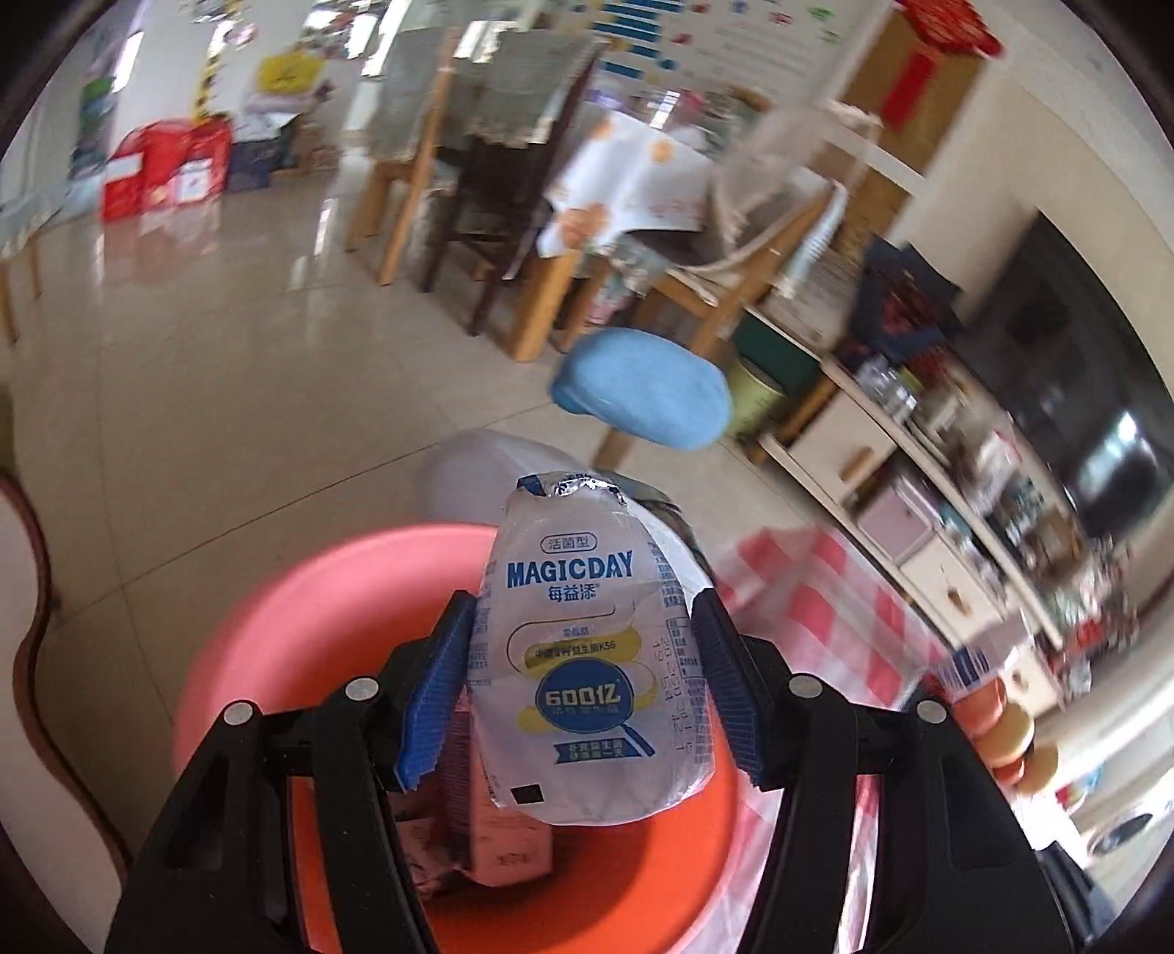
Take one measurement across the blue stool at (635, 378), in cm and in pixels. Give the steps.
Real size ≈ 15.4 cm
Edge pixels: (623, 328), (652, 442)
Size in the image = √((652 - 623)² + (442 - 328)²) = 118 px
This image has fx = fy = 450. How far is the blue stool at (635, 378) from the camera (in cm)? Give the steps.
Depth = focal length · real size / size in the image = 450 · 15.4 / 118 = 58.7 cm
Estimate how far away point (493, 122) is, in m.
0.867
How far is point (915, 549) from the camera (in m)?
1.180
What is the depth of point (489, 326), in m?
1.357
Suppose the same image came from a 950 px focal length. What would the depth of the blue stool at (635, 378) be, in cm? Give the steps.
Depth = focal length · real size / size in the image = 950 · 15.4 / 118 = 124.0 cm
